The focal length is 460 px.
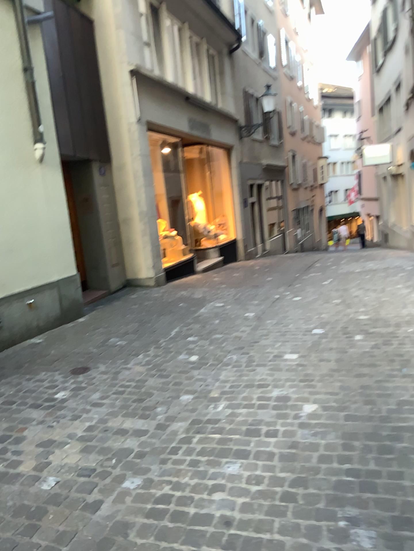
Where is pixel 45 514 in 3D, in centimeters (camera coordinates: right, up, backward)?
(-72, -110, -206)

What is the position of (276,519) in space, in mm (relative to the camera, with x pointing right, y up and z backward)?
(286, -1019, -1877)

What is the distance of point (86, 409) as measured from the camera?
10.2 feet

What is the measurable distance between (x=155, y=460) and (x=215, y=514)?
1.84ft

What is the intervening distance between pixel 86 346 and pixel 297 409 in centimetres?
237

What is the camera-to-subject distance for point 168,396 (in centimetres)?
323

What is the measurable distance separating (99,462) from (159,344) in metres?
1.99

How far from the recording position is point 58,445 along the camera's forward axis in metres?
2.64

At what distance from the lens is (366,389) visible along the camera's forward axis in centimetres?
295

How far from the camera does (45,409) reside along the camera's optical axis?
3137mm

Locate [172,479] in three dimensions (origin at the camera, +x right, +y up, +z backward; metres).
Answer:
(-0.16, -1.02, -2.23)

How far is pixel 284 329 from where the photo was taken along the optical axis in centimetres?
455

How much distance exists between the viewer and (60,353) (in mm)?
4289

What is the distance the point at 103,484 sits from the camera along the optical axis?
7.38 ft

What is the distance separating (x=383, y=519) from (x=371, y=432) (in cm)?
66

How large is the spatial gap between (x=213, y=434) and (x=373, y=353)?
63.8 inches

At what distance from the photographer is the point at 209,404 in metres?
3.03
